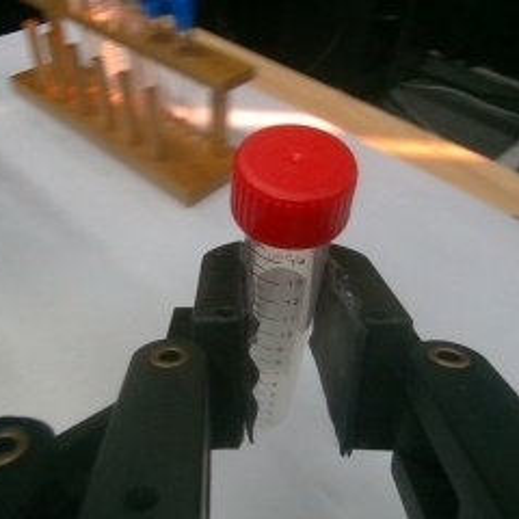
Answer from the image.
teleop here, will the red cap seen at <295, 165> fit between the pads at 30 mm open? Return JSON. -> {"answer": true}
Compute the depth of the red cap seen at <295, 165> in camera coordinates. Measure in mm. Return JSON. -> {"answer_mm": 64}
